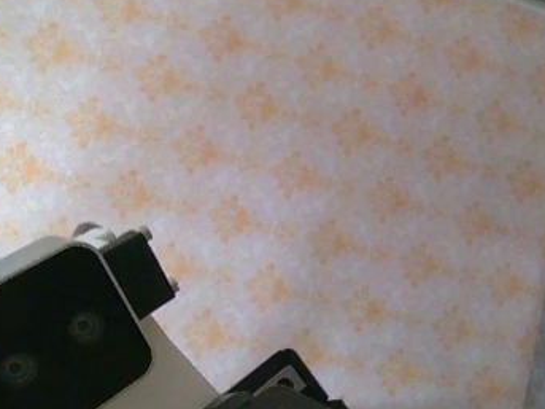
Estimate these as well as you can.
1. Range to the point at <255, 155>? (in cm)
That's 78.5 centimeters.
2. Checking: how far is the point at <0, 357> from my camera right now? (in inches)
About 6.3 inches from the camera.
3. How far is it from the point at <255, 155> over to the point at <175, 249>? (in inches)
Roughly 5.9 inches in a straight line.
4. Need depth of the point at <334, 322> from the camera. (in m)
0.772 meters.
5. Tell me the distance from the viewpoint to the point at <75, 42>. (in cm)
The point at <75, 42> sits about 78.0 centimeters away.
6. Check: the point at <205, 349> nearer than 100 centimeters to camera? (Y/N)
Y
